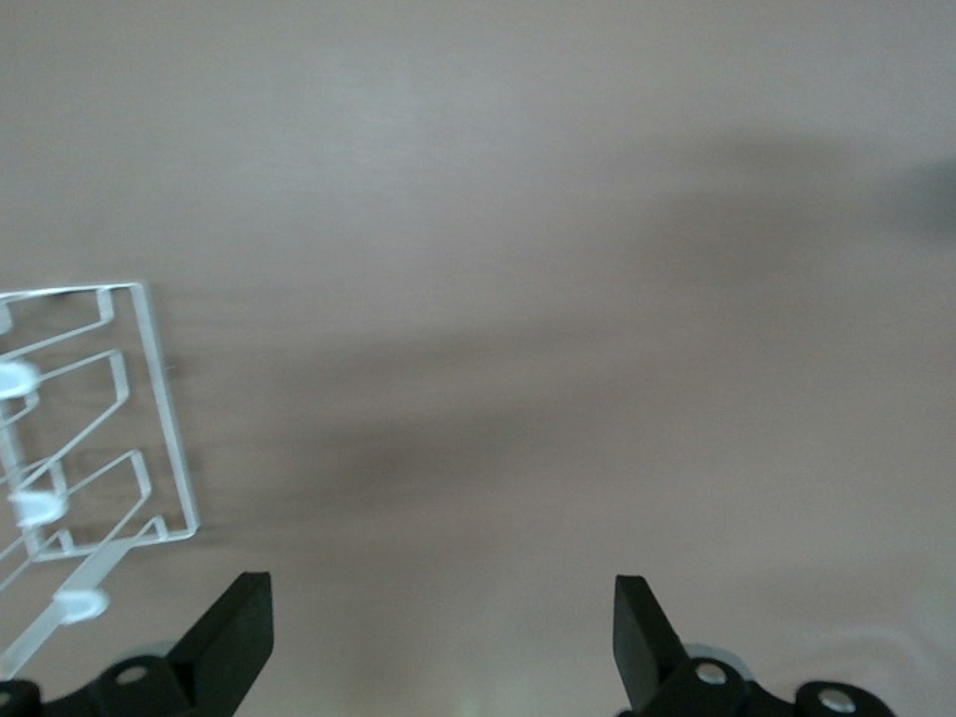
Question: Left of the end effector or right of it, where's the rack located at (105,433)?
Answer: Left

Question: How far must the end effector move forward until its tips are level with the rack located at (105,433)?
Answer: About 323 mm

